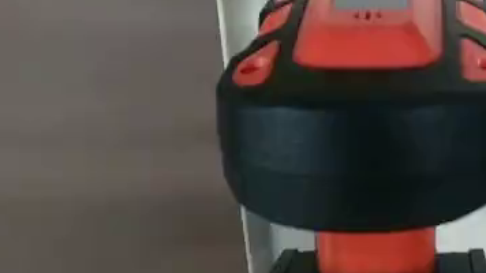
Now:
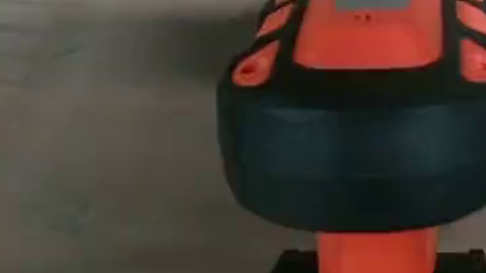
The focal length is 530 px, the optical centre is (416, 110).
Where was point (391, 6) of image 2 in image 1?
moved
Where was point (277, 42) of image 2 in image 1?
on the gripper
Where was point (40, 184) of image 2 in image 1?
out of view
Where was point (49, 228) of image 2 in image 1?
out of view
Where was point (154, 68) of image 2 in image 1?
out of view
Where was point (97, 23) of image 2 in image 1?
out of view
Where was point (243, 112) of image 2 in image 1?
on the gripper
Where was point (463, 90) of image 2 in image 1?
on the gripper
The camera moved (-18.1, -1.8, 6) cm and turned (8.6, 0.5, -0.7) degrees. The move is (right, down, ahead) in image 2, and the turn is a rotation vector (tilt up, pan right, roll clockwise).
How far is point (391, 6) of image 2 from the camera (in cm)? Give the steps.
Same point in image 1: it moved, so can't triangulate
Depth by eye ~ 11.0 cm
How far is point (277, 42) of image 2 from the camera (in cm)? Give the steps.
Same point in image 1: it moves with the camera, so can't triangulate
Depth by eye ~ 10.3 cm
